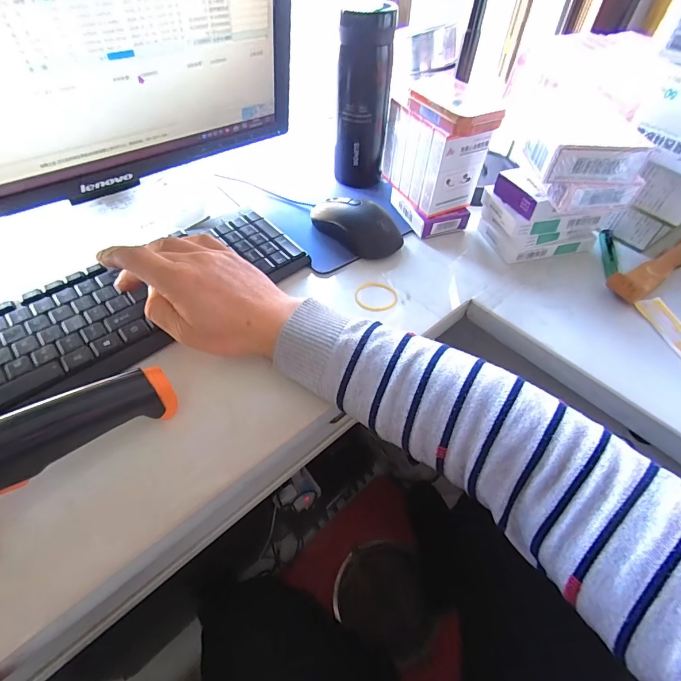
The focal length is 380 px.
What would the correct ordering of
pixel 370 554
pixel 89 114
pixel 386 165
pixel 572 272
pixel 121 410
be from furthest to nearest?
pixel 370 554 → pixel 386 165 → pixel 572 272 → pixel 89 114 → pixel 121 410

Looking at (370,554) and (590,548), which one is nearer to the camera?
(590,548)

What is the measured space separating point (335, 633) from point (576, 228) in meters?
0.843

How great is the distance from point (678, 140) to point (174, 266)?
1.389 feet

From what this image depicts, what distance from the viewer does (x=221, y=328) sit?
0.279m

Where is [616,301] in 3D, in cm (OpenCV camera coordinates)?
(27.1, -3.8, 36.9)

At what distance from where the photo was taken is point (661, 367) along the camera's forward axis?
0.327 metres

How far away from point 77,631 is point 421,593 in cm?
65.9

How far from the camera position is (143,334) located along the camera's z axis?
0.320 m

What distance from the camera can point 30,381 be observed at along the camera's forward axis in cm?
28.6

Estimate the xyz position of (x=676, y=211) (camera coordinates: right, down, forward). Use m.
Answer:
(0.319, -0.122, 0.357)

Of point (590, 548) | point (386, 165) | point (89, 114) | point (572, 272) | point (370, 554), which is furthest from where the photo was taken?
point (370, 554)

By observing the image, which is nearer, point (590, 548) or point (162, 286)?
point (590, 548)

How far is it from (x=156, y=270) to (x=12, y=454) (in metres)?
0.139

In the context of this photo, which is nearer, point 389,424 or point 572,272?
point 389,424

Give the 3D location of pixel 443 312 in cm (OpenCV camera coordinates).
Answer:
(9.8, -2.7, 36.0)

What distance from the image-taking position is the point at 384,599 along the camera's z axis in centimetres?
79.8

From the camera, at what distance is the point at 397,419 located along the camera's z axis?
0.839 ft

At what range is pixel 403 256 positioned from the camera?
41.4 cm

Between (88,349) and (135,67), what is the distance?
25.3 centimetres

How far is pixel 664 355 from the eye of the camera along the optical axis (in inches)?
13.16

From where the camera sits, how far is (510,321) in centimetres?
35.7

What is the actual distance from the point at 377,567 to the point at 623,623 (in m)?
0.747
